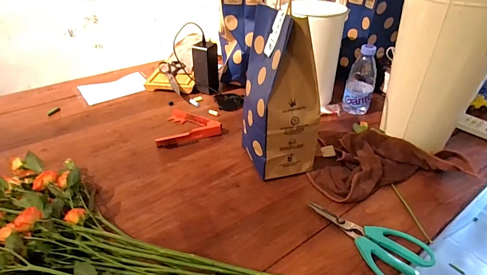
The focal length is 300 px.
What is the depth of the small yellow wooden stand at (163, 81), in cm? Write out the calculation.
Edge pixels: (144, 82), (194, 84)
True size ≈ 14.1 cm
Size in pixels = sqrt((194 - 144)^2 + (84 - 82)^2) = 50 px
Distance from the camera = focal length * true size / size in pixels = 300 * 14.1 / 50 = 84.6 cm
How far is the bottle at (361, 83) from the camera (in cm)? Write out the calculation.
Edge pixels: (370, 44), (352, 114)
True size ≈ 17.2 cm
Size in pixels = sqrt((370 - 352)^2 + (114 - 44)^2) = 72 px
Distance from the camera = focal length * true size / size in pixels = 300 * 17.2 / 72 = 71.7 cm
